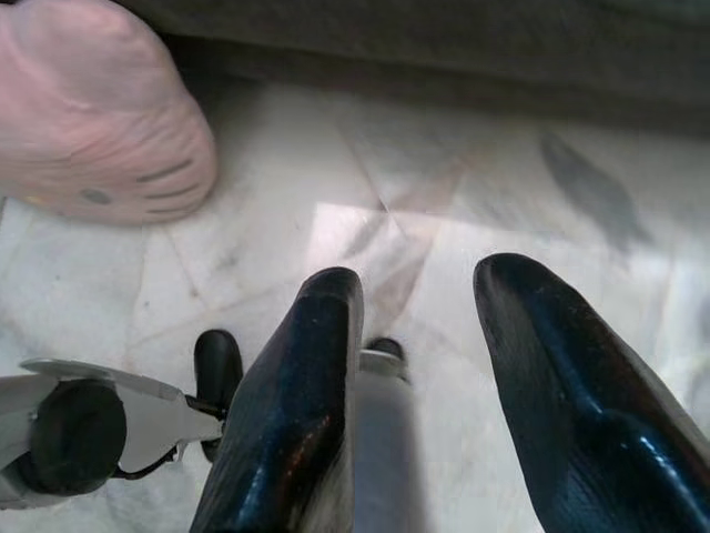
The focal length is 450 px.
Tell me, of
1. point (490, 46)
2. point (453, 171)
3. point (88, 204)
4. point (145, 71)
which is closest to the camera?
point (490, 46)

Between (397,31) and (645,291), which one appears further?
(645,291)

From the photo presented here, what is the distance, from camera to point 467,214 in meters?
0.693

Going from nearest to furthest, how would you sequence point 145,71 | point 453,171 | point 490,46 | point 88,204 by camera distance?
point 490,46
point 145,71
point 88,204
point 453,171

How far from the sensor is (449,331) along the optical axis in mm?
675

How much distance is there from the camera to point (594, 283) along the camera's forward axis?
67.1cm

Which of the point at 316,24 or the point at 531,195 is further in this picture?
the point at 531,195

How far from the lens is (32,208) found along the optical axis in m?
0.736

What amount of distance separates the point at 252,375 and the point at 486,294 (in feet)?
0.174

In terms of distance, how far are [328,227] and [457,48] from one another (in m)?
0.359

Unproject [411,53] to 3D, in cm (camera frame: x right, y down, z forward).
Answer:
(5.4, -19.5, 42.4)

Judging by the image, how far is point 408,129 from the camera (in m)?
0.719

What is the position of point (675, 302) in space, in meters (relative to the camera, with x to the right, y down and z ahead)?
(0.474, 0.062, 0.659)

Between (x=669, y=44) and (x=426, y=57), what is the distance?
0.639ft

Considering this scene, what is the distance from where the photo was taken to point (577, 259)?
675 mm

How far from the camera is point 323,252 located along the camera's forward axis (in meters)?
0.701

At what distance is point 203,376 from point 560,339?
0.647m

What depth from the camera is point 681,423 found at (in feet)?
0.188

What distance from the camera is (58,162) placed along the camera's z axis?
1.687 ft

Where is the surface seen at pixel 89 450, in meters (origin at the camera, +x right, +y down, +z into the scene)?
(-0.199, 0.143, 0.336)

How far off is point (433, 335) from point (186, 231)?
1.369ft

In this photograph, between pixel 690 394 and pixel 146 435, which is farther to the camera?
pixel 690 394

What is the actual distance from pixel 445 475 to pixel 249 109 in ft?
2.127
